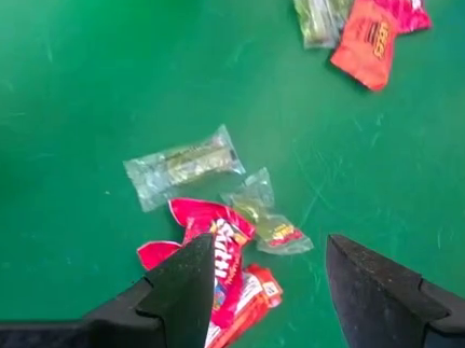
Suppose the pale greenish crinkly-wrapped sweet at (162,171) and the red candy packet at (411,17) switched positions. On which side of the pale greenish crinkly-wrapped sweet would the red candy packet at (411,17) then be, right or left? Left
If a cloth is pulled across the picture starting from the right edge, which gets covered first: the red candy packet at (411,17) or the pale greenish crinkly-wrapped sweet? The red candy packet
